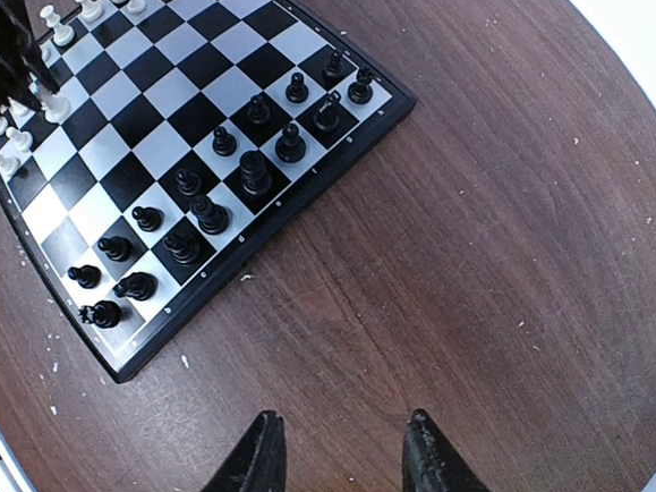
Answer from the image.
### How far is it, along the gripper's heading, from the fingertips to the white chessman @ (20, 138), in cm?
15.8 centimeters

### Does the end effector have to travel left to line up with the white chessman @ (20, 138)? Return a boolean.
true

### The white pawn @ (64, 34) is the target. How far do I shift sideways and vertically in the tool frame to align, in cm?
left by 23.1 centimeters / up by 13.5 centimeters

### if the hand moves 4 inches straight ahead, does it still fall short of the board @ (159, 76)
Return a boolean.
true

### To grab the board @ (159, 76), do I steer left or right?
left

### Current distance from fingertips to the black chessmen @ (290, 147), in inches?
6.9 inches

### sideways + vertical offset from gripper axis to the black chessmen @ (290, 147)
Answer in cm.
left by 3.1 centimeters / up by 3.5 centimeters

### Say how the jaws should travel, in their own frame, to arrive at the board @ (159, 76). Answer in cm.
left by 13.2 centimeters / up by 8.5 centimeters / forward by 20.5 centimeters

